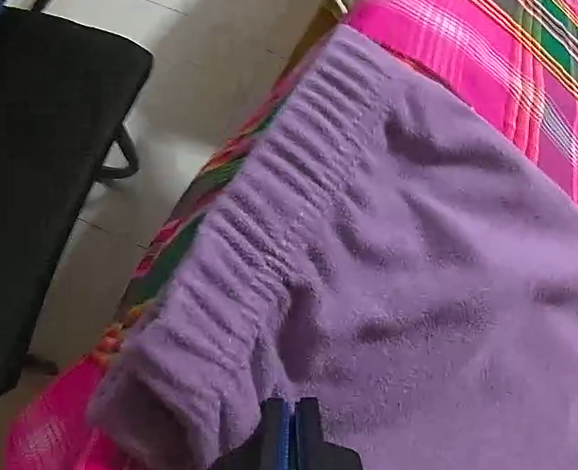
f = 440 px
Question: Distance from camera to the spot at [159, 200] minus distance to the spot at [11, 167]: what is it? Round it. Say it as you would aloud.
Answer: Forty-six centimetres

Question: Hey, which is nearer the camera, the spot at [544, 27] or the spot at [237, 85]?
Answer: The spot at [544, 27]

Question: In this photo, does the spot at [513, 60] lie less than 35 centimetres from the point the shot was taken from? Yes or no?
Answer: Yes

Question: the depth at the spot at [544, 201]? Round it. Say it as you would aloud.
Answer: Sixteen centimetres

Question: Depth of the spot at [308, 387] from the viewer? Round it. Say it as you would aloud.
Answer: Twelve centimetres

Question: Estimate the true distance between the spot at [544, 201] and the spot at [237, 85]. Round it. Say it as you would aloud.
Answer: Ninety-three centimetres

